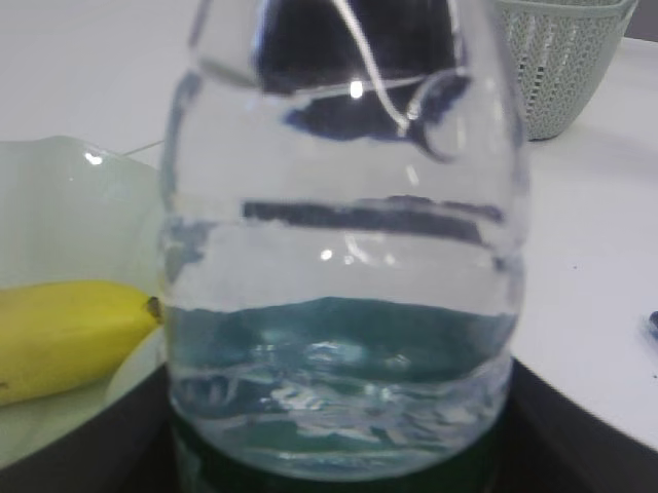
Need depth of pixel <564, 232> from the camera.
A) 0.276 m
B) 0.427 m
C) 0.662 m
A)

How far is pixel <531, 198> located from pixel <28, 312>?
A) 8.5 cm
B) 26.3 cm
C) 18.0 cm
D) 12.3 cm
B)

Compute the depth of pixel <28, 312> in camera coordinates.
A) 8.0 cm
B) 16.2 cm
B)

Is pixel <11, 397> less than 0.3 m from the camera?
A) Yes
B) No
A)

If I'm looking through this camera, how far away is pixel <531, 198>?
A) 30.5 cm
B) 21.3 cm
A)

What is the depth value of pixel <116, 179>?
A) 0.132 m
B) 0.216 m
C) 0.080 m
B)

